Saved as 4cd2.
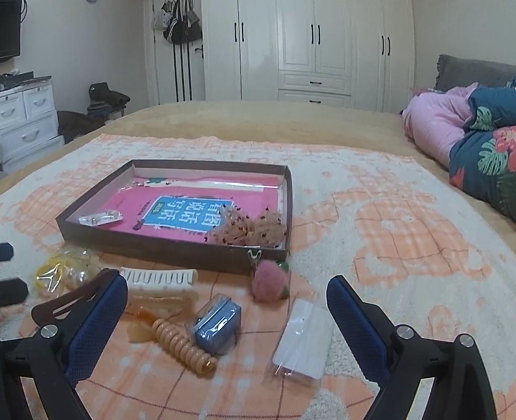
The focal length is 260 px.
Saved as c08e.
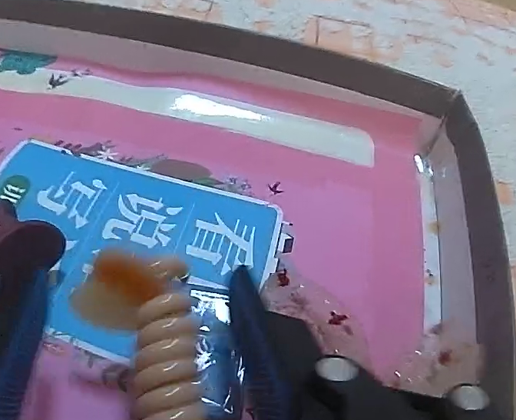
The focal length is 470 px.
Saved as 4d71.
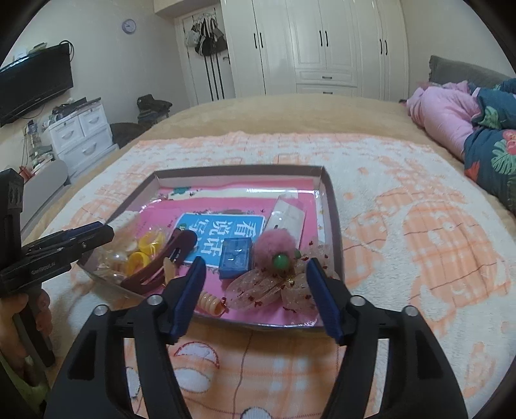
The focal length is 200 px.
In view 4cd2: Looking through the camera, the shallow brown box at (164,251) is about 25.6 centimeters away.
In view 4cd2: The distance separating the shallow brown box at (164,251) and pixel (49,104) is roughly 172.0 centimeters.
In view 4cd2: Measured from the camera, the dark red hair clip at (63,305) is 16.6 centimeters away.
